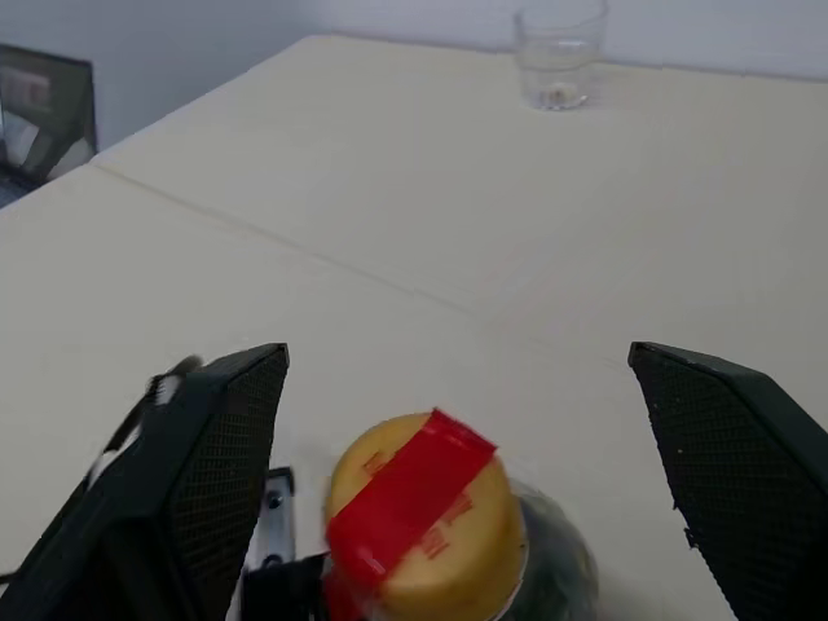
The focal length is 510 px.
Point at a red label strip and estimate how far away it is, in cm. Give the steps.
Pixel: (401, 518)
Edges: (377, 473), (432, 524)
Apparent size = √((432 − 377)² + (524 − 473)²) = 75 px
True size ≈ 1.4 cm
Distance = focal length × true size / apparent size = 510 × 1.4 / 75 = 9.5 cm
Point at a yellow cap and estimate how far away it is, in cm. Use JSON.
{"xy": [461, 575], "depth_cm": 8.2}
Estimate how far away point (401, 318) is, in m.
0.336
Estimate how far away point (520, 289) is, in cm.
33.9
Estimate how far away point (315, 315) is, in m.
0.350
